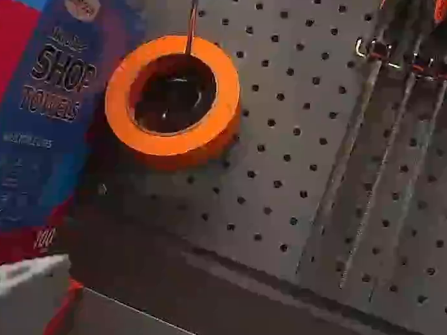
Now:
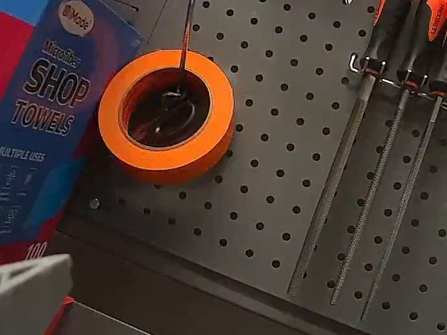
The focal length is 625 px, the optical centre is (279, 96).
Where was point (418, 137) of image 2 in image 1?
[425, 121]
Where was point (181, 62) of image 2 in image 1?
[186, 47]
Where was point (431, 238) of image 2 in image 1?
[439, 222]
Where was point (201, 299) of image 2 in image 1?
[210, 284]
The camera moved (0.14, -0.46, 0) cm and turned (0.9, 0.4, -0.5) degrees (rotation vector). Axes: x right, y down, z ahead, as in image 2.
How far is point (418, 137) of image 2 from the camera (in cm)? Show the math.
Match in image 1: (425, 121)
Lens distortion: small
Corrected for the turn = (425, 121) rotated by (-0.9, -0.4, 0.5) degrees = (420, 132)
Parallax in y = 132 - 137 = -5 px, too small to triangulate
Estimated depth ≈ 56.5 cm
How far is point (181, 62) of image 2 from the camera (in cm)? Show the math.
Match in image 1: (186, 47)
Lens distortion: small
Corrected for the turn = (186, 47) rotated by (-0.9, -0.4, 0.5) degrees = (182, 56)
Parallax in y = 56 - 62 = -6 px, too small to triangulate
Estimated depth ≈ 54.0 cm
